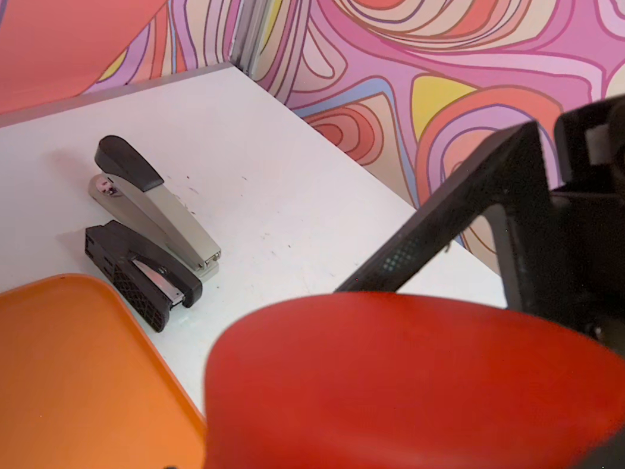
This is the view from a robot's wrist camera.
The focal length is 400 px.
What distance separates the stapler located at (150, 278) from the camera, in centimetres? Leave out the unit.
35
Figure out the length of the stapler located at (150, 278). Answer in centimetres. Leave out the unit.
10
